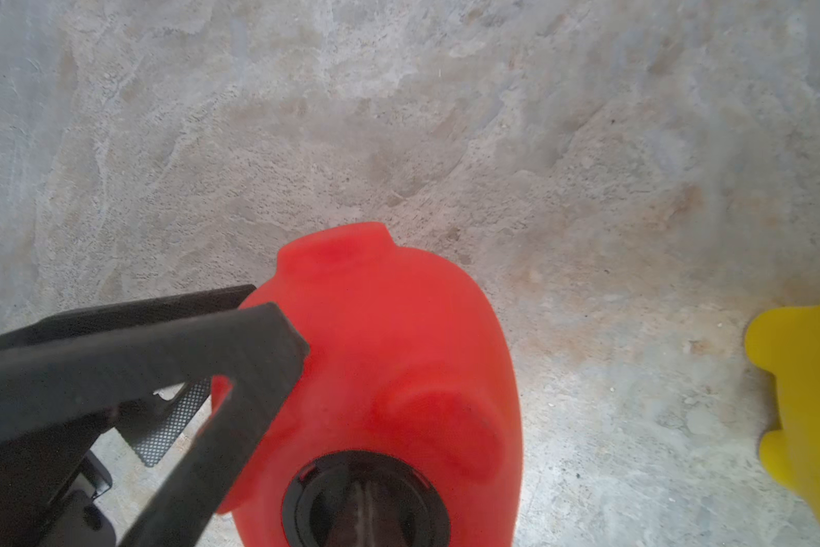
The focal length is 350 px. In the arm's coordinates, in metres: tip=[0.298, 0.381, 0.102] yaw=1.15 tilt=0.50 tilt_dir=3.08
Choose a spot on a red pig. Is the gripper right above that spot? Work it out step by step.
Red pig: at (392, 353)
Going straight down, the gripper lands at: (397, 397)
Error right in the picture ≈ 0.007 m
Error up in the picture ≈ 0.037 m
Picture right, in the arm's axes = (cos(yaw), sin(yaw)) = (cos(1.15), sin(1.15)) = (0.408, 0.913)
Picture up, in the arm's axes = (-sin(yaw), cos(yaw)) = (-0.913, 0.408)
Move = error right × picture right + error up × picture up = 0.007 × (0.408, 0.913) + 0.037 × (-0.913, 0.408) = (-0.031, 0.021) m
New position = tip + move = (0.298, 0.381) + (-0.031, 0.021) = (0.267, 0.402) m
Length of the move = √((-0.031)² + 0.021²) = 0.037 m
Lined up (within 0.02 m)? 0.037 ≥ 0.02, so no
